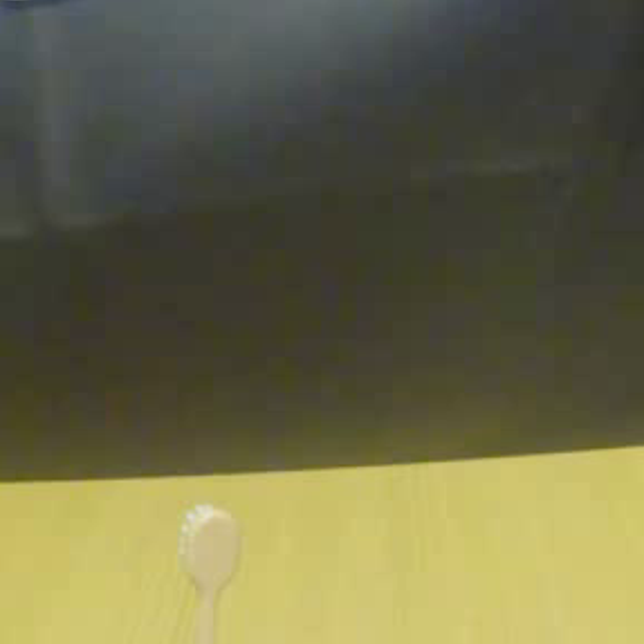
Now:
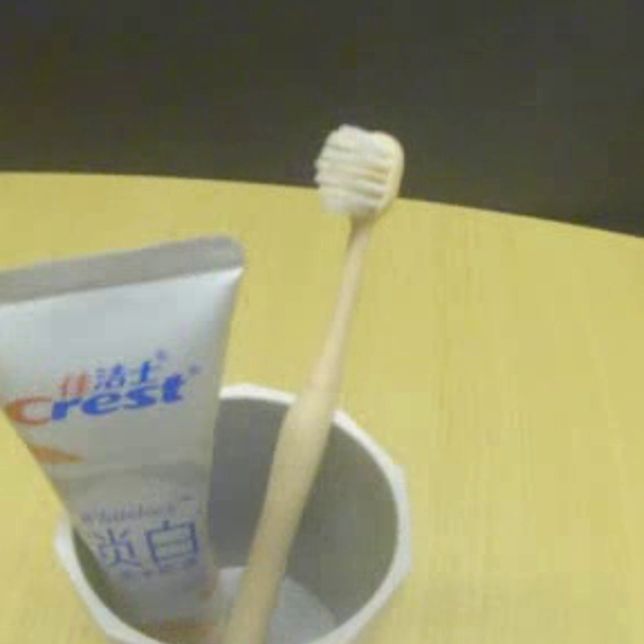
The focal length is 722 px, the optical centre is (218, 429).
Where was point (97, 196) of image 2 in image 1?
[70, 496]
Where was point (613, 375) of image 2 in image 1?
[573, 605]
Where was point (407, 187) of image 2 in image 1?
[355, 449]
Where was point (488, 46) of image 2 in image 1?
[399, 299]
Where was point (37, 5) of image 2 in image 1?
out of view
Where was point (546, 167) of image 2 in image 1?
[482, 402]
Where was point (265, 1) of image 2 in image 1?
[186, 293]
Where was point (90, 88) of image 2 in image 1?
[47, 394]
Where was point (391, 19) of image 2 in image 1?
[303, 291]
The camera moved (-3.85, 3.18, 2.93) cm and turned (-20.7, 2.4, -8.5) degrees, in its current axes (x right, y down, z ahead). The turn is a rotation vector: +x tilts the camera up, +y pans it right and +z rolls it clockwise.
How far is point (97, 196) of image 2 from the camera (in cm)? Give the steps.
Match in image 1: (70, 496)
Lens distortion: too large to triangulate
Depth: about 44.6 cm
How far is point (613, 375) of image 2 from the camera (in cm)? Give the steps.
Match in image 1: (573, 605)
Lens distortion: too large to triangulate
Depth: about 31.4 cm
